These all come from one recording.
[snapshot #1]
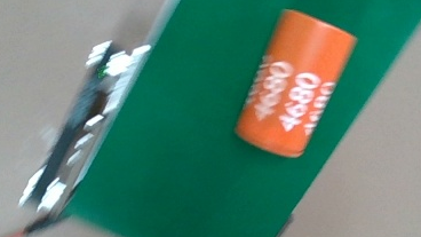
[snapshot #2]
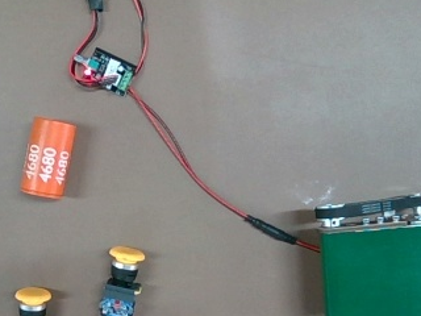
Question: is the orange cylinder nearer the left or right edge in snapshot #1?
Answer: Right

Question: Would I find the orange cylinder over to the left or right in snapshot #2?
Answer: Left

